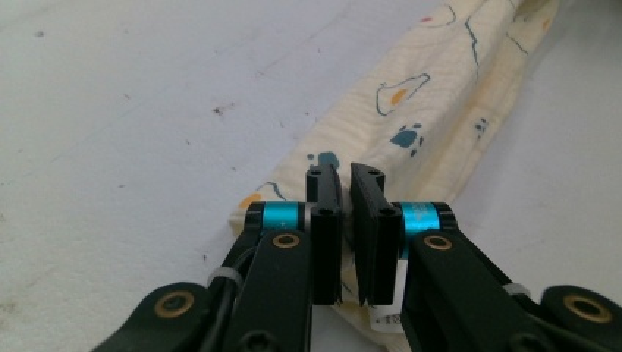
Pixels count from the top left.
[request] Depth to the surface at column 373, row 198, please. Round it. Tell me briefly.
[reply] The camera is 8 centimetres from the surface at column 373, row 198.
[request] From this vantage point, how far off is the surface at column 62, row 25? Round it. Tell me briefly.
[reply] That's 23 centimetres.
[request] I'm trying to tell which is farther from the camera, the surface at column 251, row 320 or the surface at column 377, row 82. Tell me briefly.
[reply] My answer is the surface at column 377, row 82.
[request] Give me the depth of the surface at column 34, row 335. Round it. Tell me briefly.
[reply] Somewhere near 12 centimetres.
